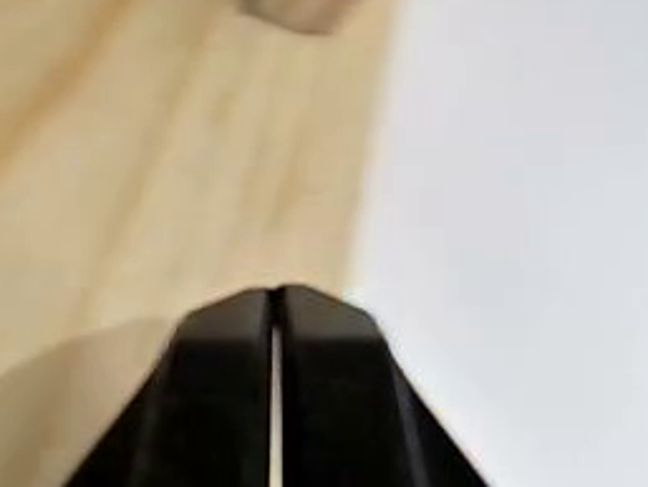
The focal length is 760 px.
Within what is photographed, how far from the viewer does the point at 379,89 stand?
0.603ft

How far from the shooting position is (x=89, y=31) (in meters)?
0.162

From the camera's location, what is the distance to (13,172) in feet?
0.465

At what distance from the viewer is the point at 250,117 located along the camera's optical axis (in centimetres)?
16.6

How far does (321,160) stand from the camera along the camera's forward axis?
169mm

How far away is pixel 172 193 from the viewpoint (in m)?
0.152

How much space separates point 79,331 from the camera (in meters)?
0.133

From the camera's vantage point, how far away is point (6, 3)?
15.8cm

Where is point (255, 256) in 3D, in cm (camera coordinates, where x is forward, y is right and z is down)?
(15.3, -1.4, 0.3)

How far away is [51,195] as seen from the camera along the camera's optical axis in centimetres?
14.2
